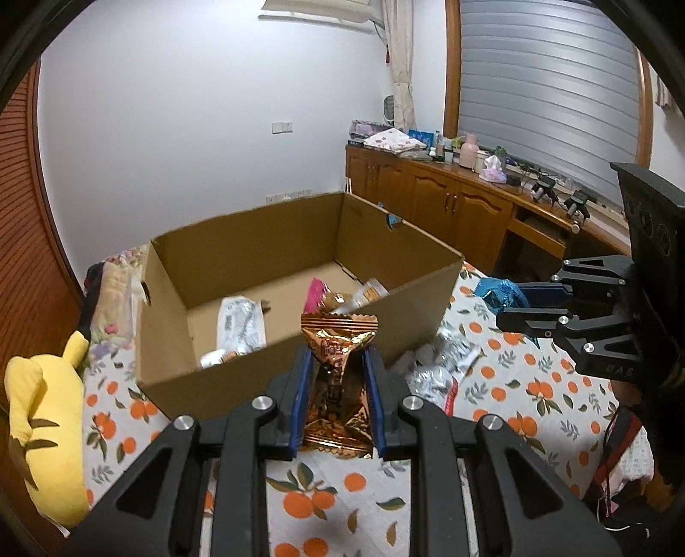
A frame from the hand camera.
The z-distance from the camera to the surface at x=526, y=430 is 206 mm.
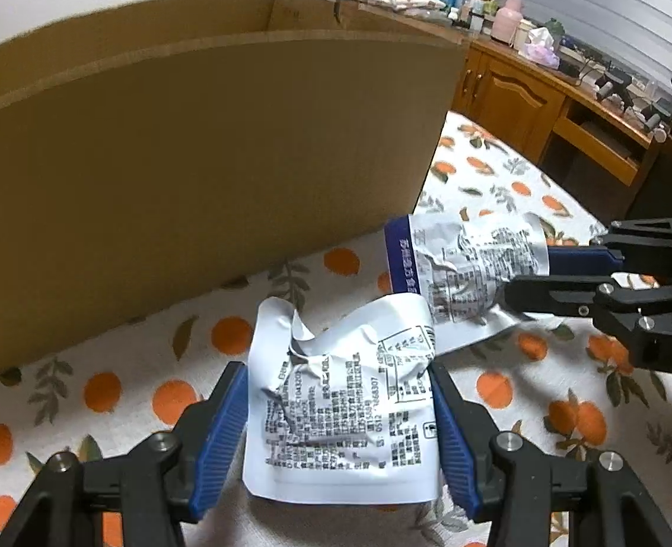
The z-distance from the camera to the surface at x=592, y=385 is 169 mm.
